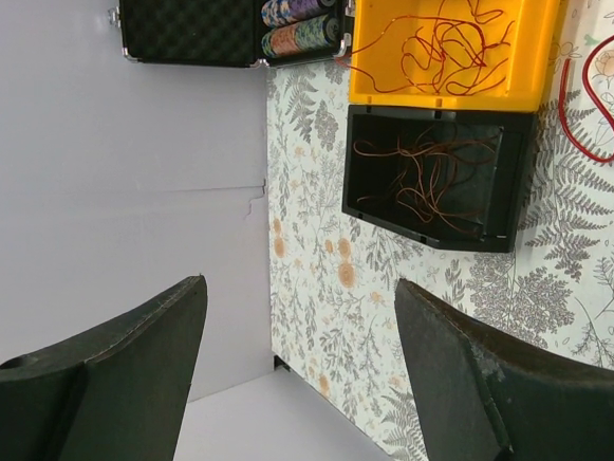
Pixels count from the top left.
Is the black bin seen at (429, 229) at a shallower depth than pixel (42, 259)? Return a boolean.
true

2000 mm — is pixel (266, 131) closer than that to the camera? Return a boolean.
true

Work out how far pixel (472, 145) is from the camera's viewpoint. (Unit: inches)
Roughly 16.1 in from the viewpoint.

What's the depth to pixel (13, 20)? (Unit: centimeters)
Somewhere near 55.7 cm.

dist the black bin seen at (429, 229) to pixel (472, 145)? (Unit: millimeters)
Around 97 mm.

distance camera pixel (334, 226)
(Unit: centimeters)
Estimated at 63.0 cm.

